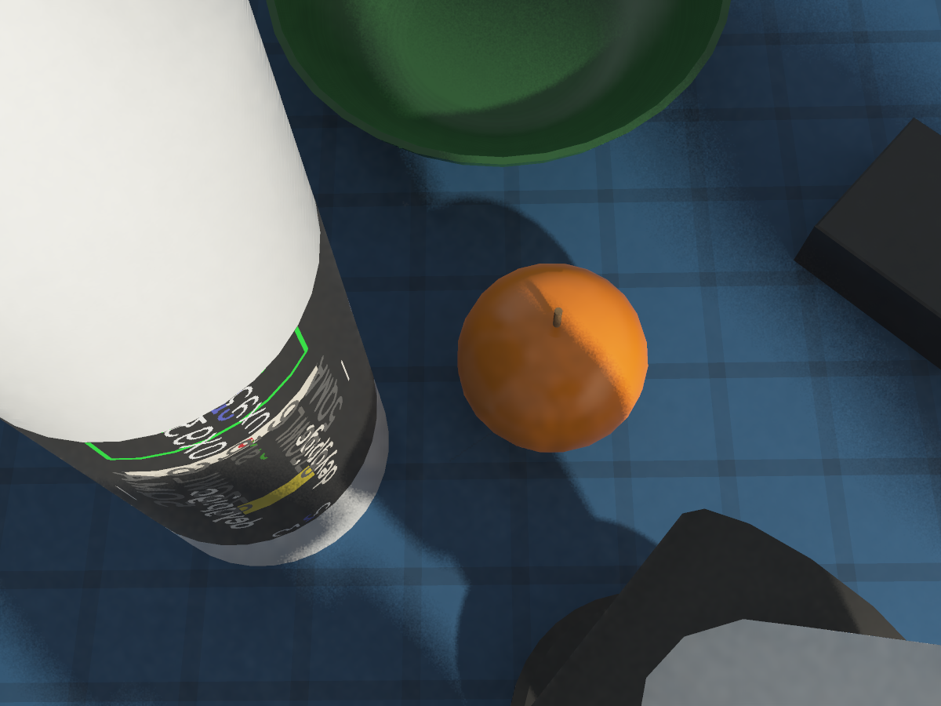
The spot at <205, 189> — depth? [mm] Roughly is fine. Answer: 156
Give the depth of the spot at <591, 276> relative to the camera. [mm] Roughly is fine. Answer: 335
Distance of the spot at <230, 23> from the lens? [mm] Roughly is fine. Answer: 150
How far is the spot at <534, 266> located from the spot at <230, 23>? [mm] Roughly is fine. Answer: 200
